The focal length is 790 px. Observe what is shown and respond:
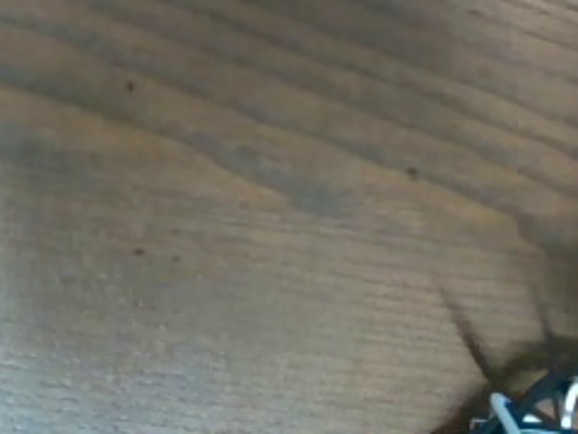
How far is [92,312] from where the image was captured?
22.3 centimetres

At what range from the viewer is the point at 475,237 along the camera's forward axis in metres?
0.255

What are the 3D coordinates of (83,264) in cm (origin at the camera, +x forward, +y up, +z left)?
(22.4, -1.3, 5.6)

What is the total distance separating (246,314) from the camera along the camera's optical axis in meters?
0.234

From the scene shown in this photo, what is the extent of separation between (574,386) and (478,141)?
3.53 inches

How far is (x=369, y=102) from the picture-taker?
0.250m

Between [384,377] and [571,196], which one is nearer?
[384,377]

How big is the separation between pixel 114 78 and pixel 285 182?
5.7cm

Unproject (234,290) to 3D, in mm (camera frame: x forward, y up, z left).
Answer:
(234, -22, 15)

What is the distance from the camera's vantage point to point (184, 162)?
0.234 m

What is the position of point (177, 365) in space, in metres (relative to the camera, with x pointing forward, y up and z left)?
(0.227, -0.043, 0.032)

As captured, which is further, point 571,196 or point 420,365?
point 571,196

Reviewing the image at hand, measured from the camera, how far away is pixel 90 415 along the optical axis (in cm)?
22.1

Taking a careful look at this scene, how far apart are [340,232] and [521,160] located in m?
0.070

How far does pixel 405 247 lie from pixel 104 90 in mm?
102

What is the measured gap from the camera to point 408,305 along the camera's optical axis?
0.809ft

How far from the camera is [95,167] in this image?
22.7 centimetres

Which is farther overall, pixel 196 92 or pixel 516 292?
pixel 516 292

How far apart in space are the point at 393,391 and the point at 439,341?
0.022m

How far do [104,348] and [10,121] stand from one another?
0.220 ft

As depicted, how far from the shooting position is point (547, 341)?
0.258m
